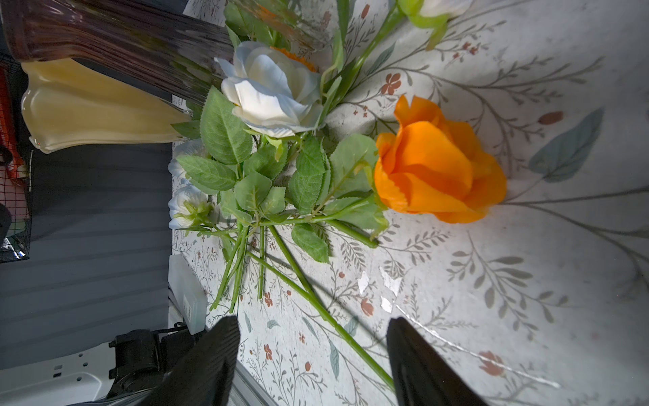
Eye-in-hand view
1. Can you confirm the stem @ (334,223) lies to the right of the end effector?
Yes
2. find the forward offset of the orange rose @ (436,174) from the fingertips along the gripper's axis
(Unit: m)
0.038 m forward.
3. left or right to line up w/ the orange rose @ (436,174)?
Looks like right.
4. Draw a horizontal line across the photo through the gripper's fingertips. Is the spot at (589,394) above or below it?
The spot at (589,394) appears below the gripper's fingertips in the photo.
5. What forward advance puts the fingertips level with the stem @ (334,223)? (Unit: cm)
Estimated 11.3 cm.
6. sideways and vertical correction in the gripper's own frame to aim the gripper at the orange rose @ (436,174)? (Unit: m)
It's 0.056 m right and 0.050 m up in the gripper's frame.
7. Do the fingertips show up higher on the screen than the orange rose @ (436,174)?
No.
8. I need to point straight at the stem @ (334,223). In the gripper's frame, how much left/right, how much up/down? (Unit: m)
The in-plane displacement from the gripper axis to the stem @ (334,223) amounts to 0.017 m right and 0.023 m down.
